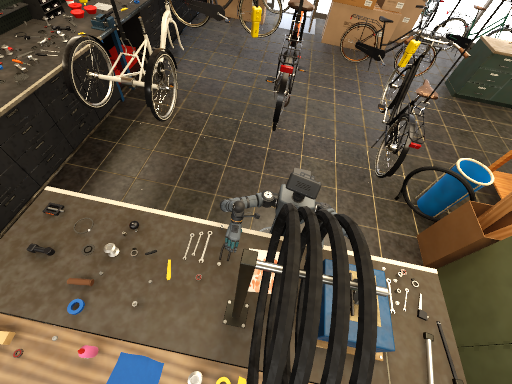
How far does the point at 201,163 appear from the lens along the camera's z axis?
3068mm

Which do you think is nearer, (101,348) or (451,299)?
(101,348)

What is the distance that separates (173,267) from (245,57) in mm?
4572

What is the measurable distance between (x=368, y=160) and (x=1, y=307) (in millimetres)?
3776

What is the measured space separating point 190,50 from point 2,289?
4.74 m

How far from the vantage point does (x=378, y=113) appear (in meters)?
4.13

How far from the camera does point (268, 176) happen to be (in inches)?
120.52

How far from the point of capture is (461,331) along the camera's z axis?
2.09 metres

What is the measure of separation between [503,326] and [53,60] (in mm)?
4605

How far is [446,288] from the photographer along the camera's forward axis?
2.33m

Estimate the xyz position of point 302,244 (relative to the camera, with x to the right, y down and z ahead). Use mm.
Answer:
(220, 248, 1140)

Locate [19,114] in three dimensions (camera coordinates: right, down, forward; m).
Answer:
(-2.126, -0.697, 2.167)

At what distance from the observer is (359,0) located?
4.77m

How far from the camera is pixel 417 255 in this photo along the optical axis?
2.64 metres

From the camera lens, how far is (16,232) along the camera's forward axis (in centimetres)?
143.3

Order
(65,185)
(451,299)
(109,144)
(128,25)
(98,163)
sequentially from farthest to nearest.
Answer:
(128,25) > (109,144) > (98,163) > (65,185) > (451,299)

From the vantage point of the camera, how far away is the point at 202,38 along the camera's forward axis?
5.03 meters

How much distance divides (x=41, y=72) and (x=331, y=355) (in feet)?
10.71

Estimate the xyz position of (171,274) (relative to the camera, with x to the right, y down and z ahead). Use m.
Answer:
(-0.487, 0.475, 1.388)

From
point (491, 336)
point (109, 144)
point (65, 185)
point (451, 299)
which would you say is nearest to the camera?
point (491, 336)

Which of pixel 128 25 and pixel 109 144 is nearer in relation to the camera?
pixel 109 144

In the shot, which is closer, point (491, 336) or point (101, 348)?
point (101, 348)

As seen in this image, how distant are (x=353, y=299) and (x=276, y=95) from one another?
364.3 centimetres
